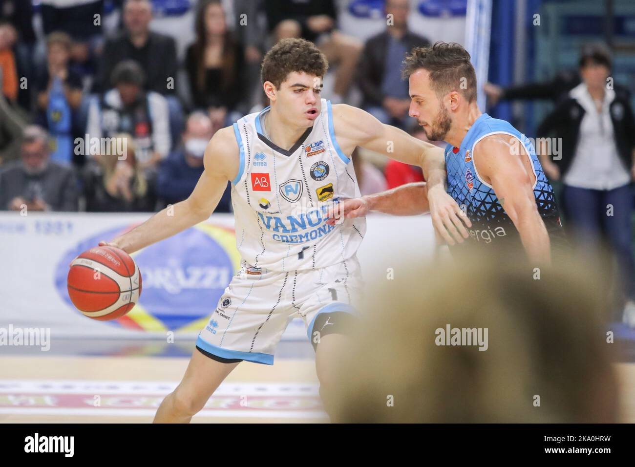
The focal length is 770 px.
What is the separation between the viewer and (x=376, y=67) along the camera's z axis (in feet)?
28.2

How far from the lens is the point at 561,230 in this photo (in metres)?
3.96

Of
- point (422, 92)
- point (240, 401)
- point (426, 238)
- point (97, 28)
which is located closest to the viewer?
point (422, 92)

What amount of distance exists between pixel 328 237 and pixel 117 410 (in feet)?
7.19

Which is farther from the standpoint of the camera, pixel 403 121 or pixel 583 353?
pixel 403 121

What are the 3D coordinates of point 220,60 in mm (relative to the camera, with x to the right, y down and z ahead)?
(-1088, -1943, 8648)

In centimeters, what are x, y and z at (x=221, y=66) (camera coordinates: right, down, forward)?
(-108, -187, 865)

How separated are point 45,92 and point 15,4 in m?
1.22

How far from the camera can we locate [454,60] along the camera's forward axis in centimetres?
408

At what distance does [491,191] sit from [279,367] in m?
3.34

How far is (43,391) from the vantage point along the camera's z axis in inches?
232

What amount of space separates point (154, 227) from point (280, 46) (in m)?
1.25

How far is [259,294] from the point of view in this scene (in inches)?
166

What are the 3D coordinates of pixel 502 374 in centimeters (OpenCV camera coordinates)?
(74, 57, 308)

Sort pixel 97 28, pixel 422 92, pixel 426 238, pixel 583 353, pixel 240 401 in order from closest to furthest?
1. pixel 583 353
2. pixel 422 92
3. pixel 240 401
4. pixel 426 238
5. pixel 97 28

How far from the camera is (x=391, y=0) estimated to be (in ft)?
28.2

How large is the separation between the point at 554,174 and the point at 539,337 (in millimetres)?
5237

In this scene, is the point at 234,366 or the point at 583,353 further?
the point at 234,366

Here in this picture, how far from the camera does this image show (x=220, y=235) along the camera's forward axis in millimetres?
7871

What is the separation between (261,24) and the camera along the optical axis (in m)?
8.80

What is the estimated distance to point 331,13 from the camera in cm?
878

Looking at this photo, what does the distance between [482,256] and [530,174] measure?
47 centimetres

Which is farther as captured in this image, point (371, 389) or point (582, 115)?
point (582, 115)
